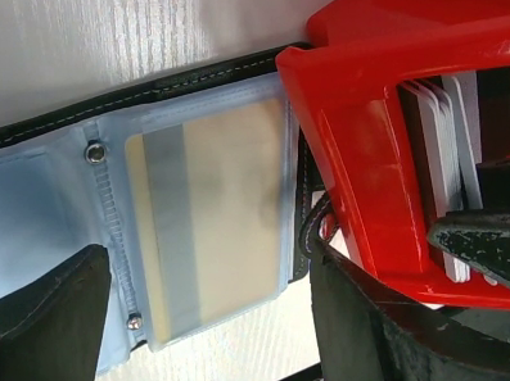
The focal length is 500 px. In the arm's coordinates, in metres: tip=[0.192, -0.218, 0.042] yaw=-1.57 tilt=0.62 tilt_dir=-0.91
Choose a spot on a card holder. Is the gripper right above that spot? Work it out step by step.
Card holder: pixel (185, 184)
Going straight down, the gripper lands at: (175, 221)
Error right in the picture ≈ 0.004 m
Error up in the picture ≈ 0.013 m
Picture right, in the arm's axes = (cos(yaw), sin(yaw)) = (cos(-1.57), sin(-1.57)) = (0.001, -1.000)
Picture up, in the arm's axes = (-sin(yaw), cos(yaw)) = (1.000, 0.001)
Move = error right * picture right + error up * picture up = 0.004 * (0.001, -1.000) + 0.013 * (1.000, 0.001) = (0.013, -0.004) m
New position = tip + move = (0.192, -0.218) + (0.013, -0.004) = (0.205, -0.222) m
Distance to move = sqrt(0.013^2 + (-0.004)^2) = 0.014 m
Lined up (within 0.02 m)? 0.014 < 0.02, so yes
